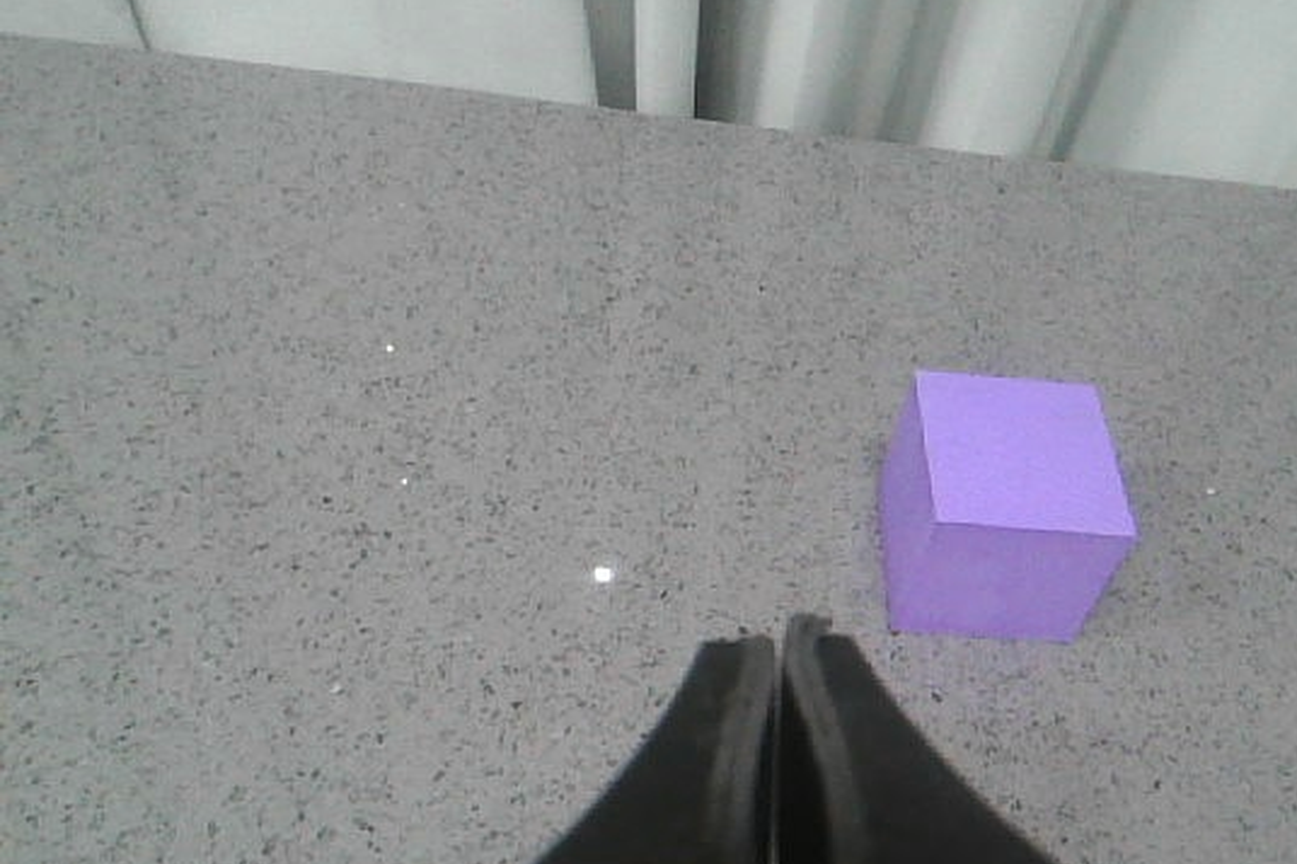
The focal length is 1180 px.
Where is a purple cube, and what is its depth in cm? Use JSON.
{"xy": [1007, 528], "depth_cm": 34.3}
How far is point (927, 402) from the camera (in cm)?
37.1
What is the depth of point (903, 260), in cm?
50.9
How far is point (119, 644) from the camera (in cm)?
34.5
